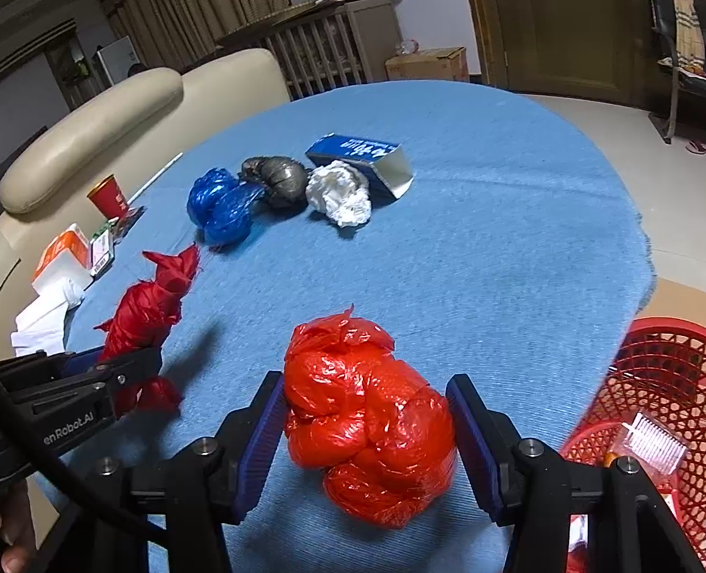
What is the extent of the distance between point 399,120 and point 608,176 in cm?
30.6

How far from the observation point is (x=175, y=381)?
238mm

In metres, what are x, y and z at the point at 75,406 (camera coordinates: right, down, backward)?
(-0.106, 0.046, -0.096)

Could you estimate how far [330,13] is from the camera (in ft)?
5.165

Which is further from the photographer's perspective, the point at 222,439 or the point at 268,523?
the point at 268,523

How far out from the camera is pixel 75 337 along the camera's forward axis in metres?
0.333

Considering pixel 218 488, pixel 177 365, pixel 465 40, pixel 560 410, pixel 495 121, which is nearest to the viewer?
pixel 218 488

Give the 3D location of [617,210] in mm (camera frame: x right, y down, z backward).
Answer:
(225, -65, -231)

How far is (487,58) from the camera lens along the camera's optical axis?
1930 millimetres

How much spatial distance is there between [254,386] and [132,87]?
2.507 feet

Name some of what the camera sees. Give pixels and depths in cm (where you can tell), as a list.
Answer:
- red mesh basket [700,431]
- crumpled red plastic bag [367,414]: 10.3 cm

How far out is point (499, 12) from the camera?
165.6cm

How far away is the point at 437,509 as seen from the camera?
13.6cm

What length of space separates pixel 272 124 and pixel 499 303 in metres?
0.612

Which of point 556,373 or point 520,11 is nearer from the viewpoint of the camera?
point 556,373

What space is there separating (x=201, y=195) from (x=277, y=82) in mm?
829

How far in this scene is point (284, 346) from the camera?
23.4cm

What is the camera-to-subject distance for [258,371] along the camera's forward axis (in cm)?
22.5
